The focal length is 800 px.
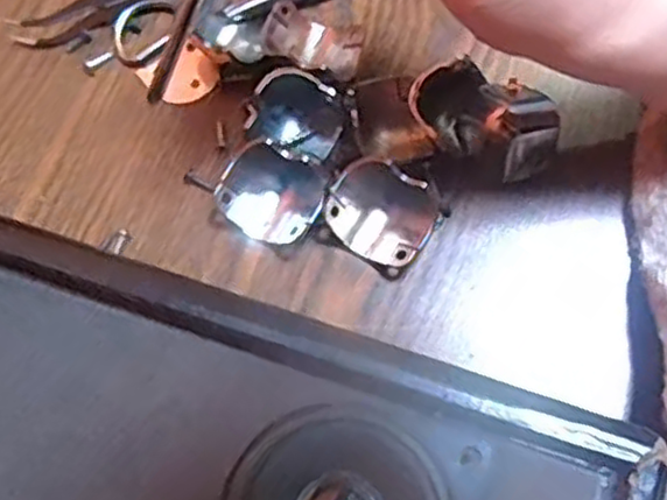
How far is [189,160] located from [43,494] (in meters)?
0.144

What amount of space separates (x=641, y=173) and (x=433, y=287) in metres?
0.084

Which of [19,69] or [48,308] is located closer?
[48,308]

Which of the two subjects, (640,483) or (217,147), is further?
(217,147)

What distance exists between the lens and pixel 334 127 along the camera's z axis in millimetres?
295

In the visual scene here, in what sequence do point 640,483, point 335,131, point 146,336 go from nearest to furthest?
point 640,483, point 146,336, point 335,131

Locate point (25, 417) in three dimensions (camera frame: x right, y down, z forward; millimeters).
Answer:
(-70, 38, 189)

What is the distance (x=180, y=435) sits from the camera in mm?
187

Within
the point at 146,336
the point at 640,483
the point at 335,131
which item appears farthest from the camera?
the point at 335,131

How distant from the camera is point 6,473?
0.186m

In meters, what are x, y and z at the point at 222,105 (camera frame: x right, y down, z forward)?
(-0.042, -0.055, 0.304)

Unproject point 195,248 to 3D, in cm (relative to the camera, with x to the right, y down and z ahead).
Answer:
(-4.9, -0.1, 29.0)

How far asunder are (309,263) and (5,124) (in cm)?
12.8

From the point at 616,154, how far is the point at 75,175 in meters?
0.200

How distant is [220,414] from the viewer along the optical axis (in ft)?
0.614

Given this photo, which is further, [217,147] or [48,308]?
[217,147]

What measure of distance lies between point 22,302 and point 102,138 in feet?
0.395

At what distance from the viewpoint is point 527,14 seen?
0.642 ft

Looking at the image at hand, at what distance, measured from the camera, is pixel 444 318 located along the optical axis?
0.922ft

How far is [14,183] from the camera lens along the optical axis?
11.80 inches

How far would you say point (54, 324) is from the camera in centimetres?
19.5

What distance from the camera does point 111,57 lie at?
0.310 meters

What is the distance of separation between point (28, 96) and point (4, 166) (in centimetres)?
2.9
